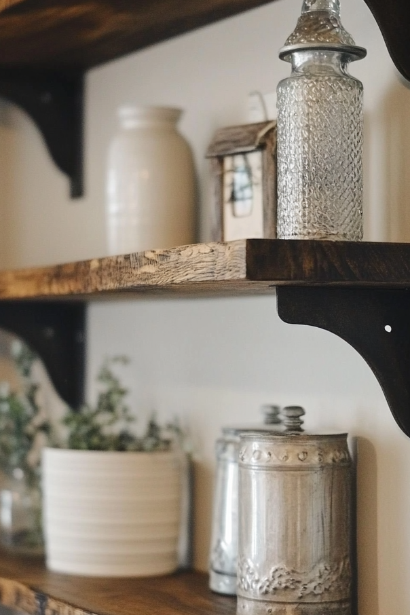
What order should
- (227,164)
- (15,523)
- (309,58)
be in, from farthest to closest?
(15,523) → (227,164) → (309,58)

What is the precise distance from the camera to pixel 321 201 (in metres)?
1.11

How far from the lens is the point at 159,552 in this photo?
60.1 inches

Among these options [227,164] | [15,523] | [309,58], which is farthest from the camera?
[15,523]

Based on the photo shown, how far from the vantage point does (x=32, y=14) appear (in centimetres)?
159

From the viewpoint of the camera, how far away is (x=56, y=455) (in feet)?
5.17

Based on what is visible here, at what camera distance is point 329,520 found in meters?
1.18

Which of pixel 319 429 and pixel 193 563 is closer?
pixel 319 429

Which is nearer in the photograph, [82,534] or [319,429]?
[319,429]

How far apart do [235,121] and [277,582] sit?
62 centimetres

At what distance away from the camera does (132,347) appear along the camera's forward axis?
177 cm

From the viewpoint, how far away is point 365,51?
1.15 m

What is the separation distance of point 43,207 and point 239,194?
2.38 feet

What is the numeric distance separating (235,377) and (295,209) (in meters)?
0.43

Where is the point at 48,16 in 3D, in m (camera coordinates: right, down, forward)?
(-0.21, -0.39, 1.59)

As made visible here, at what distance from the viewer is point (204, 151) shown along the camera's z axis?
1.58 meters

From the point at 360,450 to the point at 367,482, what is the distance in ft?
0.12

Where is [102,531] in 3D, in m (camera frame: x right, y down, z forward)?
(-0.14, 0.30, 1.53)

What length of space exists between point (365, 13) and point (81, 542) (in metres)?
0.77

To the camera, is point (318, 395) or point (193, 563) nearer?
point (318, 395)

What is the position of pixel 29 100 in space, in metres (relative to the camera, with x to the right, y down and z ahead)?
(-0.29, -0.35, 1.96)

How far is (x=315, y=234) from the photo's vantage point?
43.5 inches

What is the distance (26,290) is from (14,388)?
636 mm
